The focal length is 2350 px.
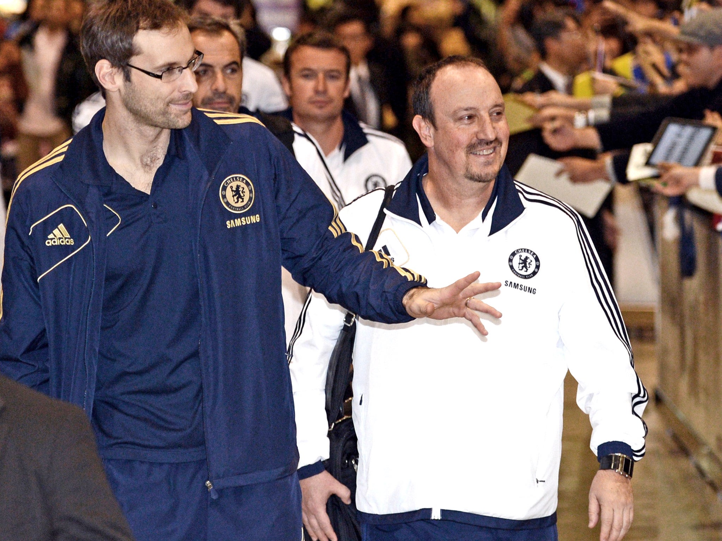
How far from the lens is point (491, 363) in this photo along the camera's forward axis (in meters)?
7.22

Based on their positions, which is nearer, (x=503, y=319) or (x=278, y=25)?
(x=503, y=319)

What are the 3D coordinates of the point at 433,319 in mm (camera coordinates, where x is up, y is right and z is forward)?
(-153, 225, 7273)

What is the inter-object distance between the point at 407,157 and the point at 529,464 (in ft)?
16.8

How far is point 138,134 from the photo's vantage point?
6766mm

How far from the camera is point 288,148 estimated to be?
952 cm

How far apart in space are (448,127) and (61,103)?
49.2 ft

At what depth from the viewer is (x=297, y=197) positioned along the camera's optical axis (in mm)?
6961

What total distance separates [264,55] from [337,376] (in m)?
12.5

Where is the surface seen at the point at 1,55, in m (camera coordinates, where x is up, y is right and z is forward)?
(2.12, -3.54, 23.08)

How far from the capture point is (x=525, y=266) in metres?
7.32

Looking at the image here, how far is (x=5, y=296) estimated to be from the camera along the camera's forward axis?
6707mm

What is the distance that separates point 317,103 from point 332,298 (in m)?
4.92

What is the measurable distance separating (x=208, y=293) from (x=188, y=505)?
611mm

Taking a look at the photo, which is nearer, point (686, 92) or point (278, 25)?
point (686, 92)

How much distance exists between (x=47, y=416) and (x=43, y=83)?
2086 cm

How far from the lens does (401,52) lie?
2598 cm

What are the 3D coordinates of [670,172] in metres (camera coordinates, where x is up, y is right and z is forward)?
(0.52, 1.65, 12.51)

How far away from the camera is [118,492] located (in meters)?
6.60

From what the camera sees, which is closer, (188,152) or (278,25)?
(188,152)

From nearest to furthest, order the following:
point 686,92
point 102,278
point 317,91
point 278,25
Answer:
point 102,278
point 317,91
point 686,92
point 278,25

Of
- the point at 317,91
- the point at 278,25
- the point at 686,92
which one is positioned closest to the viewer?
the point at 317,91

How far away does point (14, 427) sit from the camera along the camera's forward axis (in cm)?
352
